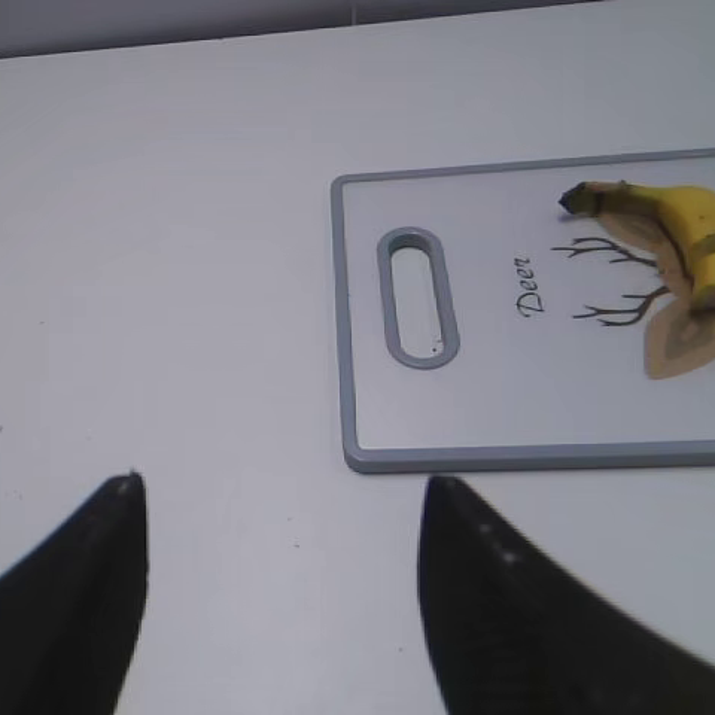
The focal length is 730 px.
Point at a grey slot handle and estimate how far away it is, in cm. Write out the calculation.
Pixel: (398, 239)
Endpoints: (383, 304), (450, 292)
Apparent size = sqrt((450 - 383)^2 + (304 - 292)^2) = 68 px
Actual size: about 4.0 cm
Distance = focal length * actual size / apparent size = 730 * 4.0 / 68 = 42.9 cm
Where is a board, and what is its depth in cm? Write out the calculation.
Pixel: (566, 358)
Endpoints: (337, 321), (685, 307)
Apparent size = sqrt((685 - 337)^2 + (321 - 307)^2) = 348 px
Actual size: about 19.1 cm
Distance = focal length * actual size / apparent size = 730 * 19.1 / 348 = 40.1 cm
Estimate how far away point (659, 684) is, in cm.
6.6
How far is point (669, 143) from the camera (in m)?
0.499
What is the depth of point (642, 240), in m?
0.440
